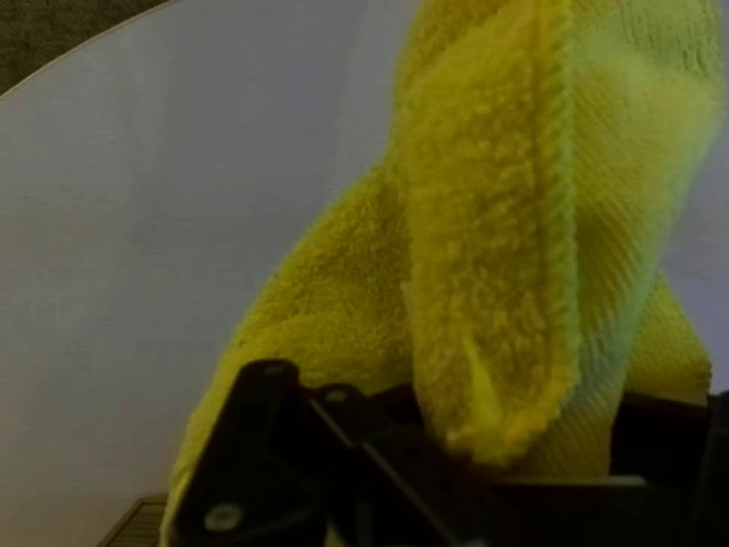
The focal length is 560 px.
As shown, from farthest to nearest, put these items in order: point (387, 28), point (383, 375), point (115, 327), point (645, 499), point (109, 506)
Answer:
point (109, 506) > point (115, 327) > point (387, 28) > point (383, 375) > point (645, 499)

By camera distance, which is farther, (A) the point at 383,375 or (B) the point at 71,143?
(B) the point at 71,143

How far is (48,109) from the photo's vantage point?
415 mm

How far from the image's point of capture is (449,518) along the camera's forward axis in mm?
76

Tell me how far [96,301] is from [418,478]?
419 millimetres

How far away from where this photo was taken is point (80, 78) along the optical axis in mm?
406

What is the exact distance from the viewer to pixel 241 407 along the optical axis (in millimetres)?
113

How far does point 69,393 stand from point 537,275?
0.461 meters

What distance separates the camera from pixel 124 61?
1.306 ft

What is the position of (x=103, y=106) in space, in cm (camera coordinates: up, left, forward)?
(11.9, 18.6, 40.8)

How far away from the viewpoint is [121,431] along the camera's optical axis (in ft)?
1.541

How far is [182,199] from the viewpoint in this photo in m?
0.414

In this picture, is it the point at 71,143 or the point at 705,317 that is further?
the point at 71,143

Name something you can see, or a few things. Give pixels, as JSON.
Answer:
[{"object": "towel", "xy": [487, 205]}]

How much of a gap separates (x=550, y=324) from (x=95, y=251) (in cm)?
40.5

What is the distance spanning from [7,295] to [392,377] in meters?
0.426

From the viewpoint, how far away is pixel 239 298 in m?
0.426

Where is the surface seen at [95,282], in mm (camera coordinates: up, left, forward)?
(-7, 207, 440)
